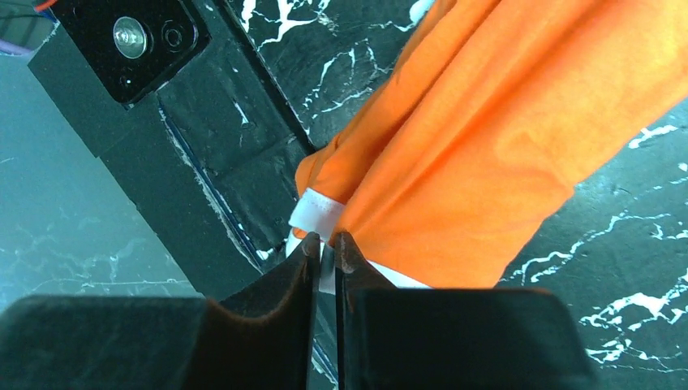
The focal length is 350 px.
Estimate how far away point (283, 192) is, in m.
0.196
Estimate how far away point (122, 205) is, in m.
0.226
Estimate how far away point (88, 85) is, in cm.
20.3
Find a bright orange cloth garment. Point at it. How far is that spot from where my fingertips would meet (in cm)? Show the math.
Where the fingertips would meet: pixel (326, 240), depth ≈ 14.9 cm
Bright orange cloth garment: pixel (531, 80), depth ≈ 12.9 cm
Forward = object depth - fingertip depth = 12.9 - 14.9 = -2.0 cm
Right of the fingertips ≈ 7.7 cm
Down from the fingertips ≈ -6.1 cm
Distance = √(forward² + right² + down²) = √((-2.0)² + 7.7² + (-6.1)²) = 10.0 cm
